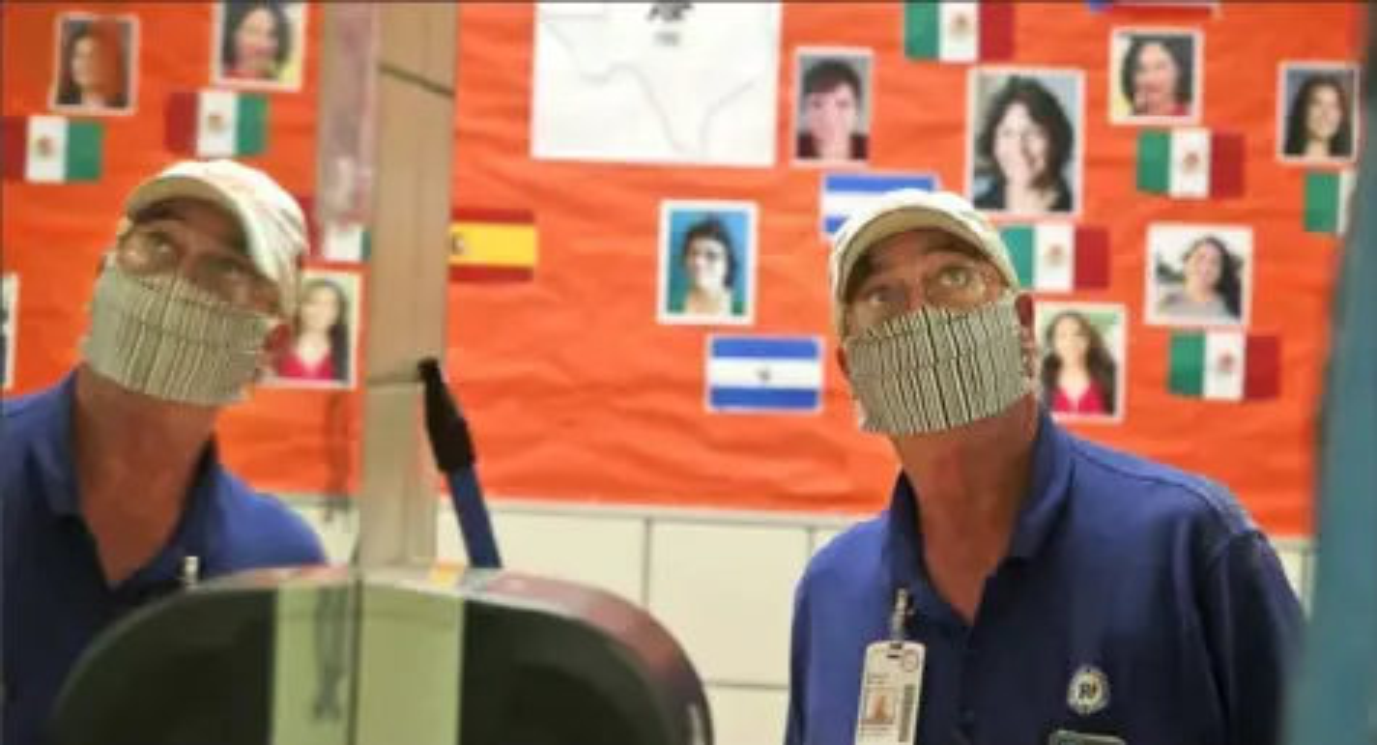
I need the width of the shirt collar at (1027, 514). (in cm)
Answer: Something like 17cm.
If I'm looking through this camera, how far away is the portrait photo on wall at (1024, 140) in cm?
Answer: Around 352cm.
Would you say the portrait photo on wall at (1024, 140) is wider than 6cm? Yes or no?
Answer: Yes.
Along the viewing direction, how far away is the khaki baseball cap at (903, 221) in cm?
Answer: Depth: 242cm.
